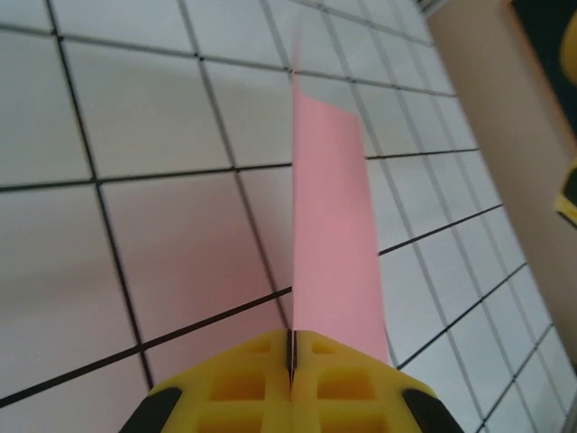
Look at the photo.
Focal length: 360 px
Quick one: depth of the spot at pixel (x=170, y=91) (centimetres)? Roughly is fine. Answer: 26 centimetres
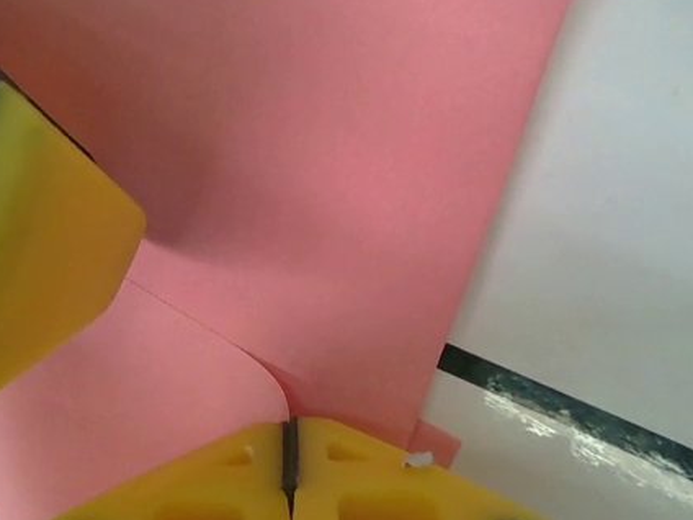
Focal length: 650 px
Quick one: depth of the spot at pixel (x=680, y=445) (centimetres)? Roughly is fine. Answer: 10 centimetres
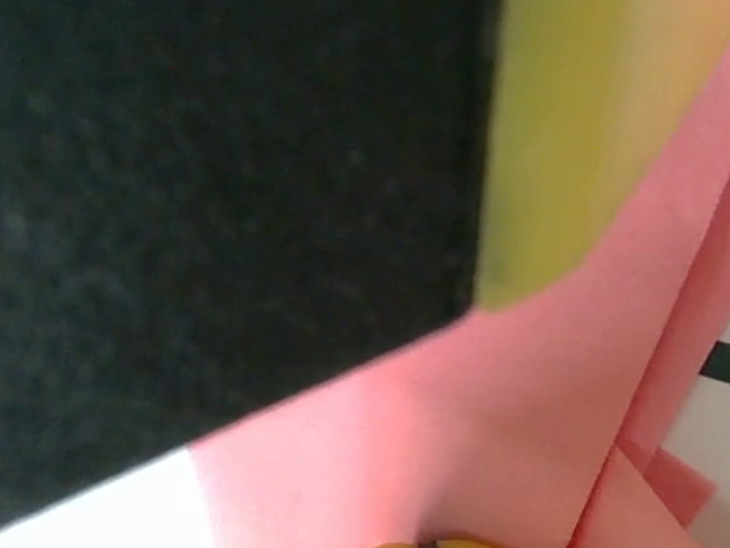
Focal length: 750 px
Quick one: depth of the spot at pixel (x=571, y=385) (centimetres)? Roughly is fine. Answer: 8 centimetres
